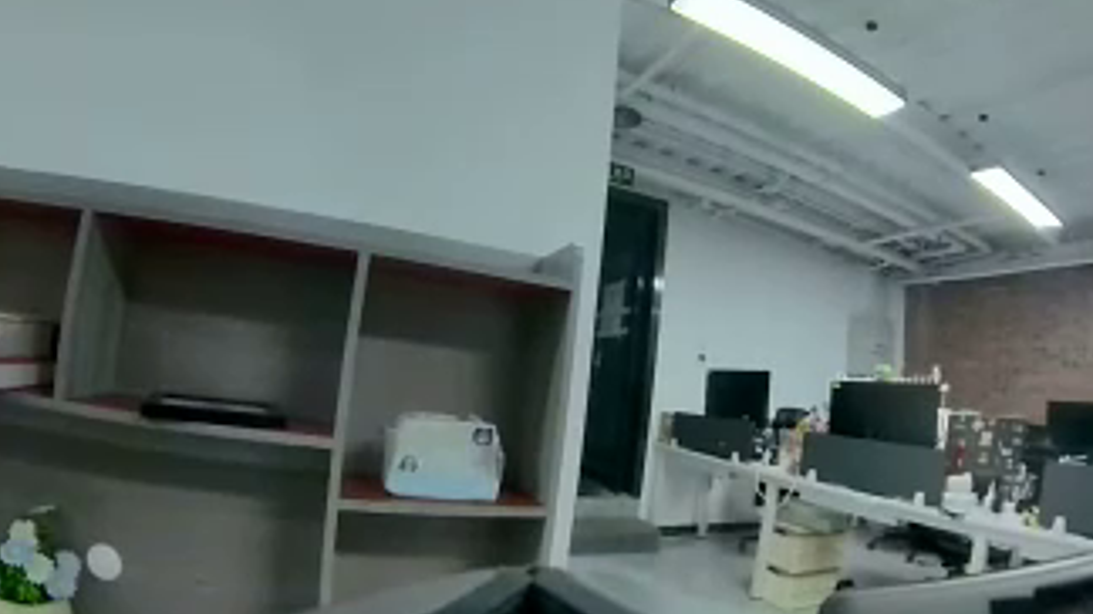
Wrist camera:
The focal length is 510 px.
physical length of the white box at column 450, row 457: 137 millimetres.
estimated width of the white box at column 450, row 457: 97 millimetres.
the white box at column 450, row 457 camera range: 574 millimetres.
